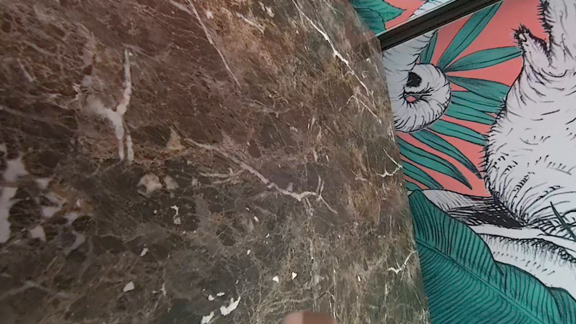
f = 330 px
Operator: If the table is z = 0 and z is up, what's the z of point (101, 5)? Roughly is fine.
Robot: Measured up from the table, point (101, 5) is at 0 inches.
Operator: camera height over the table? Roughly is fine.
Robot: The lens's height over the table is 8 inches.
